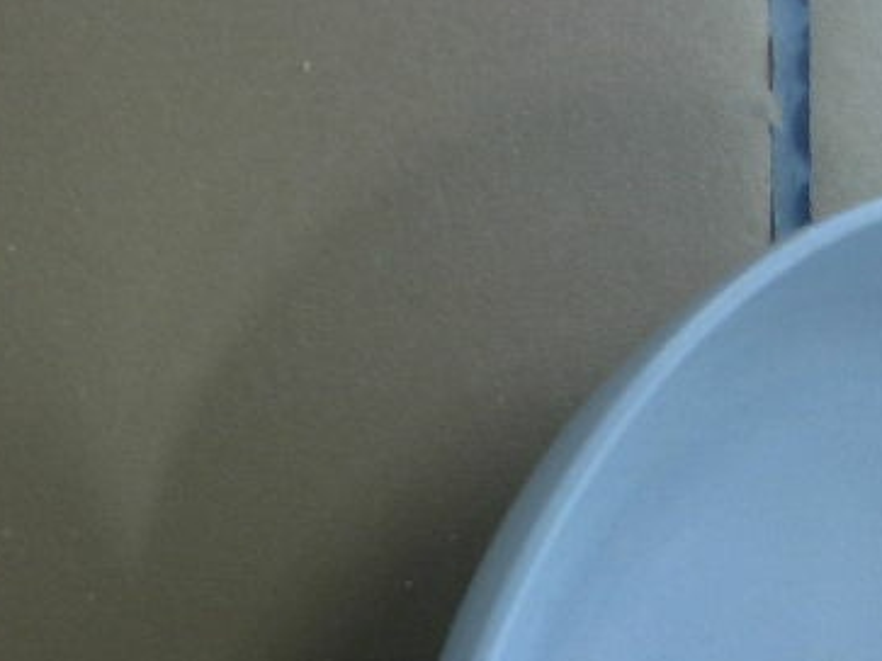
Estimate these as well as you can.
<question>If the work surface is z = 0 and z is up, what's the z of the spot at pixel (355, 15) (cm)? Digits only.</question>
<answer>0.0</answer>
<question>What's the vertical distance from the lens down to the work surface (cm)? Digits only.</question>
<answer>15.4</answer>
